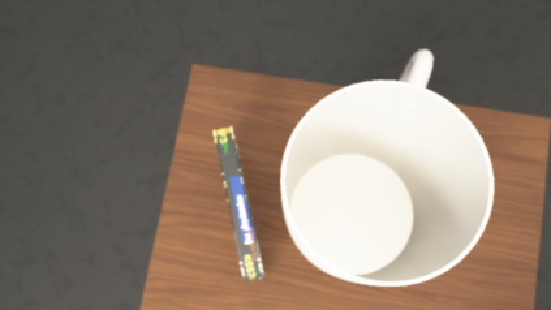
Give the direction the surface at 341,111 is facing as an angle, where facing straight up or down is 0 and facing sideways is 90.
About 88 degrees

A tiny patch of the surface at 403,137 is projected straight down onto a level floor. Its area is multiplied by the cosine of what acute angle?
About 87 degrees

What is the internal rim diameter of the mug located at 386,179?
About 97 millimetres

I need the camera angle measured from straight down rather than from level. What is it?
About 15 degrees

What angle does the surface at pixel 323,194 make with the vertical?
About 90 degrees

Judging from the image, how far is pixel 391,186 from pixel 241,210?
About 122 millimetres

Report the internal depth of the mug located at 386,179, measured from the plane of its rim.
About 112 millimetres

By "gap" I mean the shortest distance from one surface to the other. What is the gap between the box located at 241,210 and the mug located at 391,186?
About 19 millimetres

